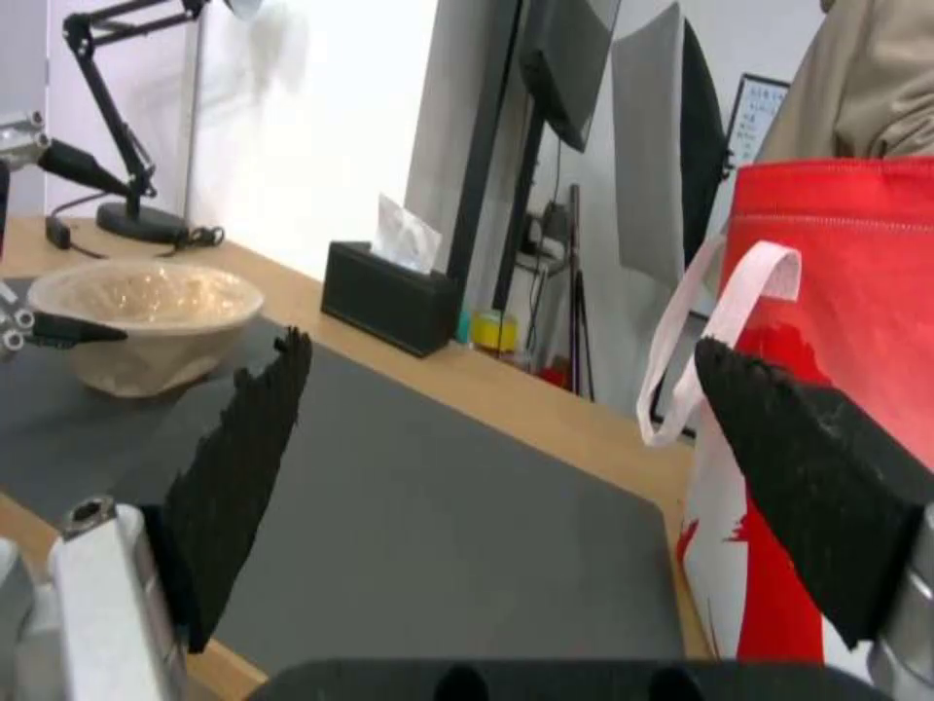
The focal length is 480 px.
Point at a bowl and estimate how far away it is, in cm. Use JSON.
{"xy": [163, 351], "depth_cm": 41.3}
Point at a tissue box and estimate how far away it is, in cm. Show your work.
Position in the image: (407, 308)
Edges: (326, 271), (454, 326)
Size in pixels = √((454 - 326)² + (326 - 271)²) = 139 px
Real size ≈ 23.0 cm
Distance = focal length × real size / size in pixels = 480 × 23.0 / 139 = 79.4 cm
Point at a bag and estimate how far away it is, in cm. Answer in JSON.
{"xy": [828, 266], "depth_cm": 25.2}
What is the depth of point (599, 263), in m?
3.100
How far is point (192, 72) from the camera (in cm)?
101.2
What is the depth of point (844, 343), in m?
0.242
